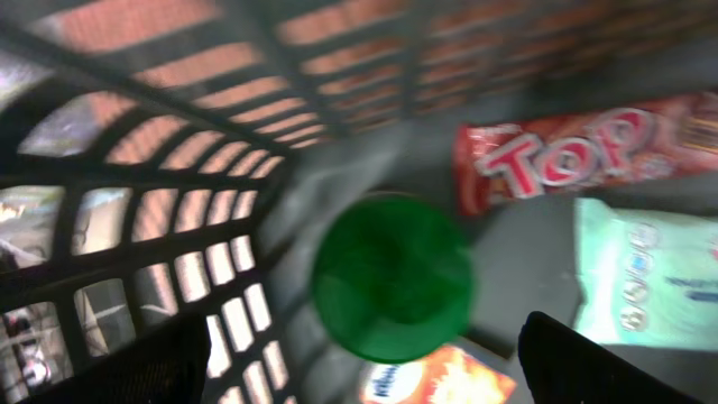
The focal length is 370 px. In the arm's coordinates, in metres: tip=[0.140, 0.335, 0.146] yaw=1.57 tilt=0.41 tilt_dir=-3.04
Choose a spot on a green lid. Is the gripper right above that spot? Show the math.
Green lid: pixel (393, 284)
Going straight down, the gripper lands at: (364, 287)
Gap right in the image ~ 0.011 m
Gap up in the image ~ 0.001 m
Image right, in the arm's axes = (cos(yaw), sin(yaw)) = (cos(1.57), sin(1.57)) = (0.001, 1.000)
Image up, in the arm's axes = (-sin(yaw), cos(yaw)) = (-1.000, 0.001)
Move = gap right * image right + gap up * image up = 0.011 * (0.001, 1.000) + 0.001 * (-1.000, 0.001) = (-0.001, 0.011) m
New position = tip + move = (0.140, 0.335) + (-0.001, 0.011) = (0.139, 0.346) m
Length of the move = sqrt((-0.001)**2 + 0.011**2) = 0.011 m
Lined up (within 0.02 m)? 0.011 < 0.02, so yes
